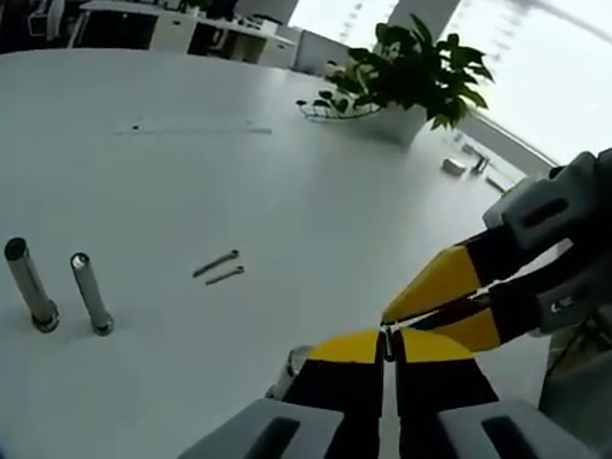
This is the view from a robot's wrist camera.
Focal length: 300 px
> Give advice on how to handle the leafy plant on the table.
Hold it by its pot and move it slowly so the leaves and trailing stems aren't damaged.
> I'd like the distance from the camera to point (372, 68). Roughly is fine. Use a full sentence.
The camera's distance to point (372, 68) comes out to 74 cm.
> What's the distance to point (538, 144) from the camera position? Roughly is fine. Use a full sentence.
The camera depth at point (538, 144) is 169 cm.
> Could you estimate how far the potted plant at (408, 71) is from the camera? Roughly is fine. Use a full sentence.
In camera coordinates, the potted plant at (408, 71) has a depth of 67 cm.
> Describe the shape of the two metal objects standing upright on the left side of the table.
Cylindrical, like thin posts
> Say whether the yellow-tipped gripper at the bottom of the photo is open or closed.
Closed or nearly closed
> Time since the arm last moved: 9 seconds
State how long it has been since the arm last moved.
9 seconds
